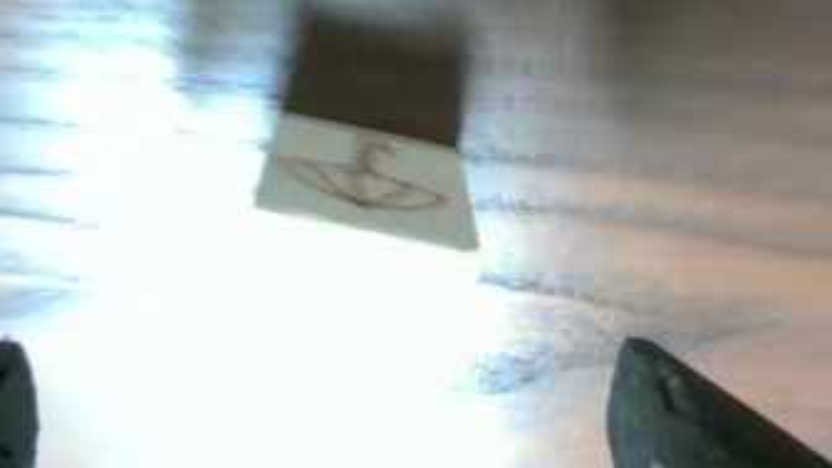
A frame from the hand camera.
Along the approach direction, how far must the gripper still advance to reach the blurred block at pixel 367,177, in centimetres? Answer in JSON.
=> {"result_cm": 3.9}
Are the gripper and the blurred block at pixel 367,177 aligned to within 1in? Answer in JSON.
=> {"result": true}
